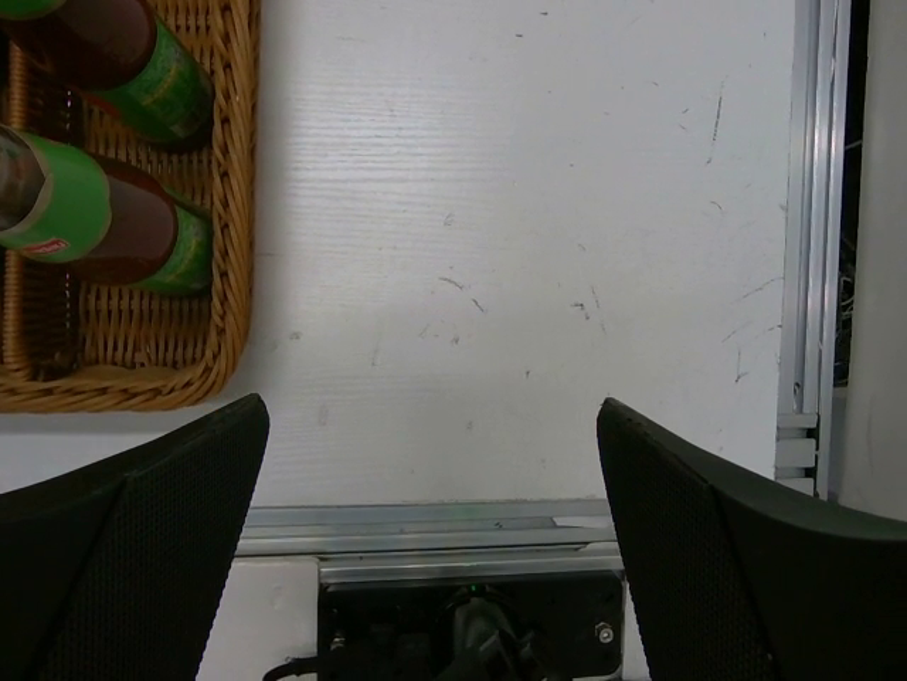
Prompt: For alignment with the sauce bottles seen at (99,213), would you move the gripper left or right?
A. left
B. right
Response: A.

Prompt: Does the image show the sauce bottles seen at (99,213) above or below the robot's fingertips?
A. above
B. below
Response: A.

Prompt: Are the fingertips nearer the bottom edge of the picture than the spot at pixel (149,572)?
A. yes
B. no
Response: B.

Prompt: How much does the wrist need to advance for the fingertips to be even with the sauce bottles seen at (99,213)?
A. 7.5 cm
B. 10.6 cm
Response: A.

